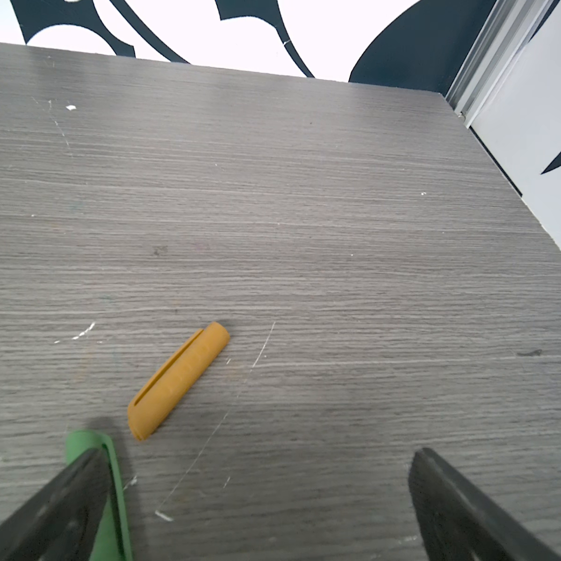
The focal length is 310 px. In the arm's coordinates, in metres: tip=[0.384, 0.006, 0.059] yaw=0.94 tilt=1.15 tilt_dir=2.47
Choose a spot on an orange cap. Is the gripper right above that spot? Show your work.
Orange cap: at (154, 402)
Spot straight below the gripper: (255, 489)
Offset right in the image ≈ -0.046 m
Offset up in the image ≈ 0.029 m
Image right, in the arm's axes = (cos(yaw), sin(yaw)) = (cos(0.94), sin(0.94)) = (0.590, 0.808)
Image up, in the arm's axes = (-sin(yaw), cos(yaw)) = (-0.808, 0.590)
Move = offset right · image right + offset up · image up = -0.046 · (0.590, 0.808) + 0.029 · (-0.808, 0.590) = (-0.051, -0.020) m
New position = tip + move = (0.384, 0.006) + (-0.051, -0.020) = (0.333, -0.014) m
Distance to move = √((-0.051)² + (-0.020)²) = 0.055 m
Lined up (within 0.02 m)? 0.055 ≥ 0.02, so no
